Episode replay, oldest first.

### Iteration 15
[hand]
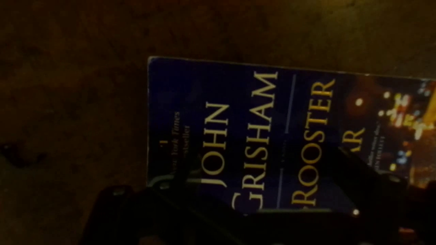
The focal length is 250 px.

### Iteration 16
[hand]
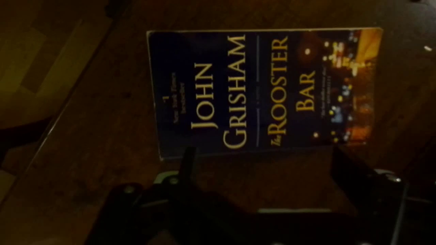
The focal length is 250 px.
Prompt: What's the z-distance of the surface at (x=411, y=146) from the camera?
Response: 27.6 cm

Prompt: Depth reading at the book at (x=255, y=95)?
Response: 20.7 cm

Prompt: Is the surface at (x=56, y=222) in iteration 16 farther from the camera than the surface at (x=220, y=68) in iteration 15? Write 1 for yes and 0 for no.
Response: 1

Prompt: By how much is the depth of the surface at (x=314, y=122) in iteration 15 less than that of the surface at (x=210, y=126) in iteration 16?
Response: 4.8 cm

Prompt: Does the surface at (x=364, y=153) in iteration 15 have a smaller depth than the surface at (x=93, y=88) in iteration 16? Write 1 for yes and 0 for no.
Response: 1

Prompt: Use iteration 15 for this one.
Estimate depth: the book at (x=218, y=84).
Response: 15.3 cm

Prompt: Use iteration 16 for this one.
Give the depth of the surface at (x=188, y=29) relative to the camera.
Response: 21.3 cm

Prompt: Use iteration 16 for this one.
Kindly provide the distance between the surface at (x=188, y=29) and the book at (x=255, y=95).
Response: 8.0 cm

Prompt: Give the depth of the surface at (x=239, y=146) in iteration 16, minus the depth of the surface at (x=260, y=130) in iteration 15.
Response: 5.7 cm

